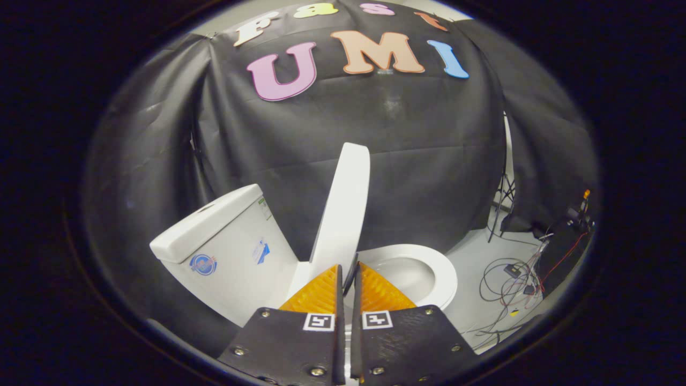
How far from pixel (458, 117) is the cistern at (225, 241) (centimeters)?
98.9 cm

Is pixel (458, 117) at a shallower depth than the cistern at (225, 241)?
no

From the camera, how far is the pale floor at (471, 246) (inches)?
35.7 in

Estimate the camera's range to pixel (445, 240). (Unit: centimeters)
87.2 cm

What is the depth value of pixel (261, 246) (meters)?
0.398 m

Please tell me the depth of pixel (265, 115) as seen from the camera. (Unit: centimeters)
62.1 cm

